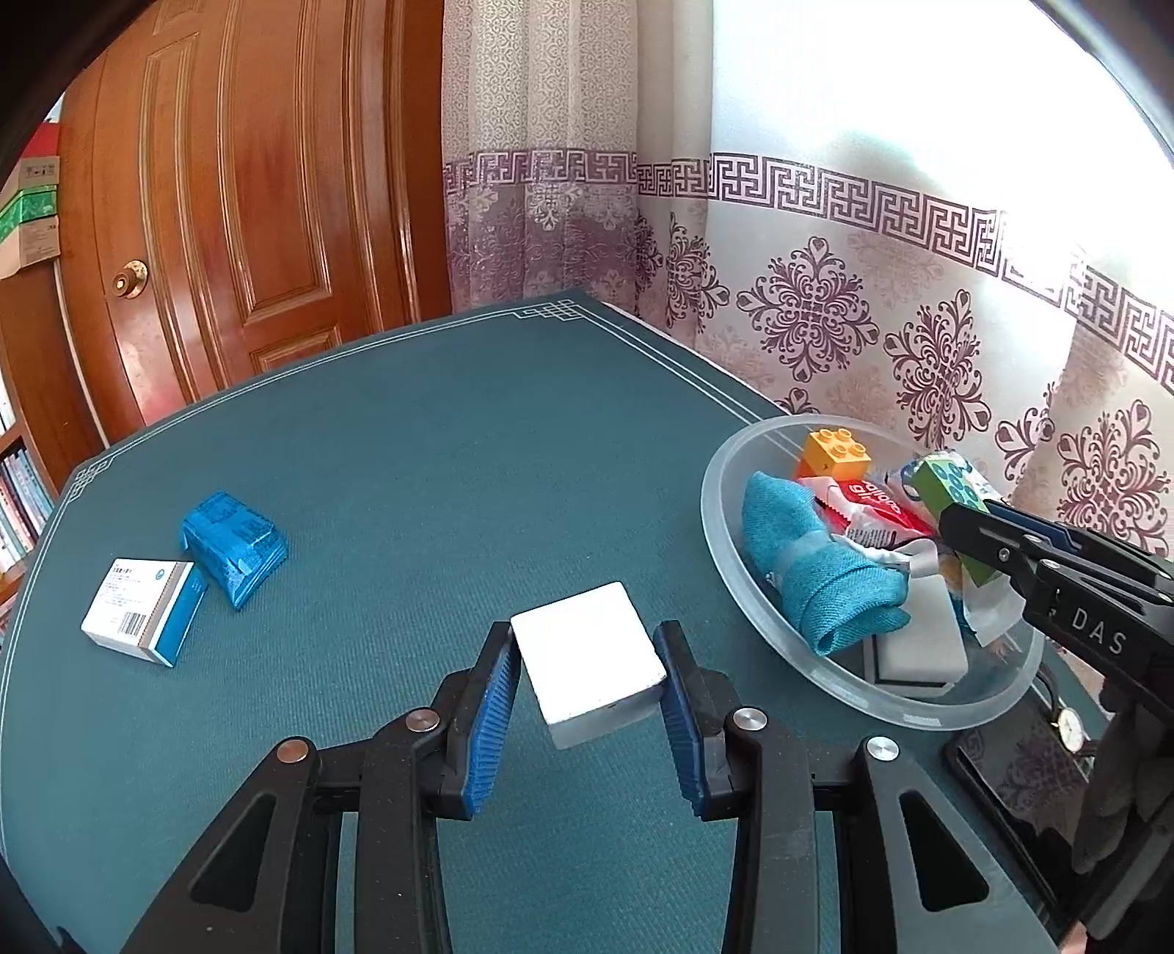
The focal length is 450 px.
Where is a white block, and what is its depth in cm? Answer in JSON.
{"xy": [593, 664], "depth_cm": 9.9}
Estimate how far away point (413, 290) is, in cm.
77.0
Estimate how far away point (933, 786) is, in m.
0.051
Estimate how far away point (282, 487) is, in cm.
27.0
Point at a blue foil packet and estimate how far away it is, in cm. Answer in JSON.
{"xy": [226, 538], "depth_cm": 20.1}
